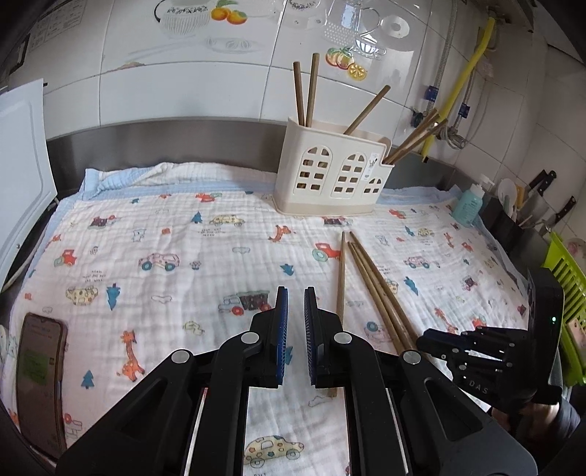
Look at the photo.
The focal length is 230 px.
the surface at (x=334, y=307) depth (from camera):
23.8 centimetres
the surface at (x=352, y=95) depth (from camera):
39.6 centimetres
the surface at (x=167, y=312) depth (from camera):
18.6 centimetres
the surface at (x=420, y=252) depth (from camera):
35.7 centimetres
